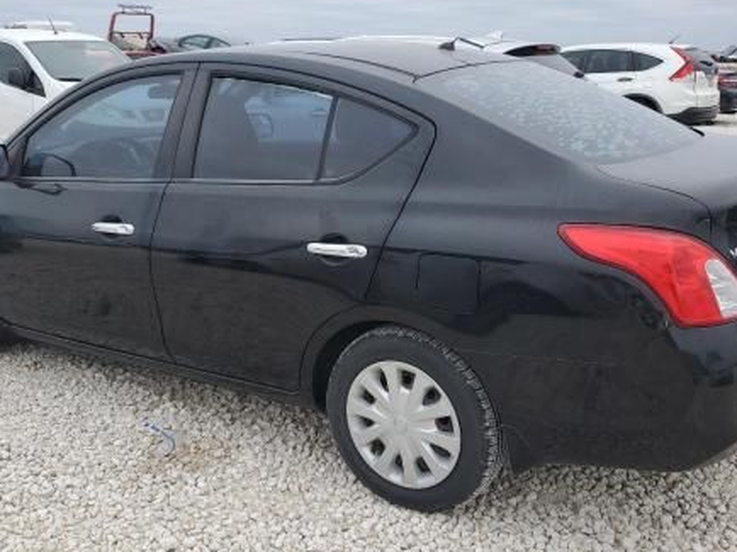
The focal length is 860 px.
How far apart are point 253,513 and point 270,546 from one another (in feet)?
0.69

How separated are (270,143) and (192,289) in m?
0.64

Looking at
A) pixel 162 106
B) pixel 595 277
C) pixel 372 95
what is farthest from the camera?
pixel 162 106

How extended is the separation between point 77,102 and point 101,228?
65 centimetres

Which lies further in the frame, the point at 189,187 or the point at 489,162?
the point at 189,187

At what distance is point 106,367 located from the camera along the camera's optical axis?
431cm

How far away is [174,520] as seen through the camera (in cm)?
299

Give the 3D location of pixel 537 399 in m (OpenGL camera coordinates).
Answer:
(0.51, -0.38, -2.63)

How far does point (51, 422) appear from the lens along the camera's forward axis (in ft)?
12.3

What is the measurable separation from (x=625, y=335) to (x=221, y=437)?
1.83 metres

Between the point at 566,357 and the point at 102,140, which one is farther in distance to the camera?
the point at 102,140

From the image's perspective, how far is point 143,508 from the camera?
121 inches

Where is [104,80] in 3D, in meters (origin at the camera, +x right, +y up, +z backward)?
(-1.14, 0.84, -3.67)

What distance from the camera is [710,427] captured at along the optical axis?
250 centimetres

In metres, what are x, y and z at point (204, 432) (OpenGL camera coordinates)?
(-0.70, -0.66, -3.63)

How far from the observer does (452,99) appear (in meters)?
2.89

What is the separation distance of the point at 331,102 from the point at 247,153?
41 centimetres

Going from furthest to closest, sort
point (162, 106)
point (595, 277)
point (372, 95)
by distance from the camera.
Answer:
point (162, 106), point (372, 95), point (595, 277)

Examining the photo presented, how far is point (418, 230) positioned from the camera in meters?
2.73

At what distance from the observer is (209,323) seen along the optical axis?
3.30m

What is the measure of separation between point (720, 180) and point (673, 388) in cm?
67

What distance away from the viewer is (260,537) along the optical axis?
2.90 metres

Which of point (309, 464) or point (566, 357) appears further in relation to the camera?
point (309, 464)
